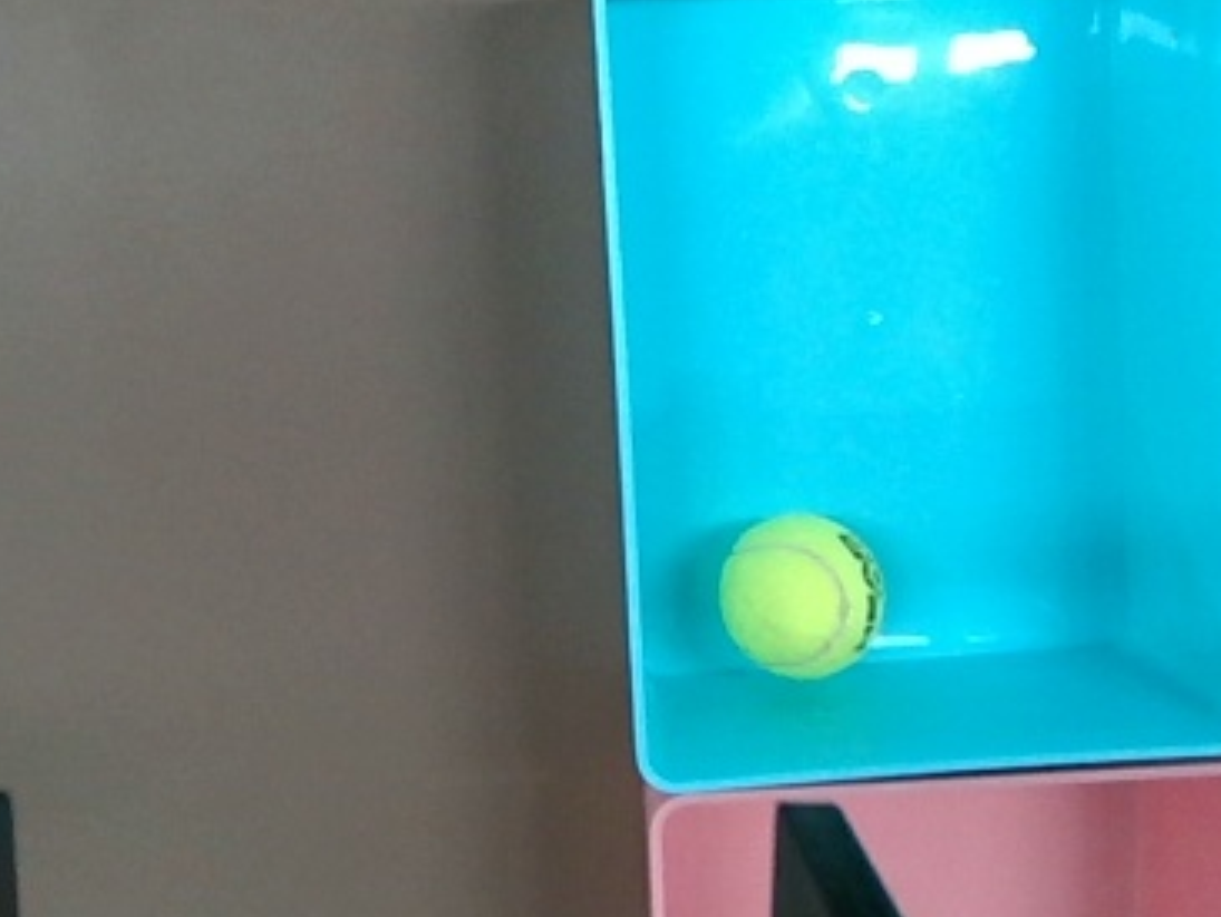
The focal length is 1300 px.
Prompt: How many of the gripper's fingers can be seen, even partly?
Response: Two

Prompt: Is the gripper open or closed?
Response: It is open

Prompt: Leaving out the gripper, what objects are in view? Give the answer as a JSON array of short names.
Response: ["tennis ball", "blue bin", "pink bin"]

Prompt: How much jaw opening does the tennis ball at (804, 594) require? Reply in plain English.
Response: In reality, the tennis ball at (804, 594) is 6.3 cm wide.

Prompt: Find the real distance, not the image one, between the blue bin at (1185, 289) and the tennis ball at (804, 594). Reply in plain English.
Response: The Euclidean distance from the blue bin at (1185, 289) to the tennis ball at (804, 594) measures 19.5 cm.

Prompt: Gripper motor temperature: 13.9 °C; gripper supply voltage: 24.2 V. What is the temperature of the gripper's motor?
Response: 13.9 °C

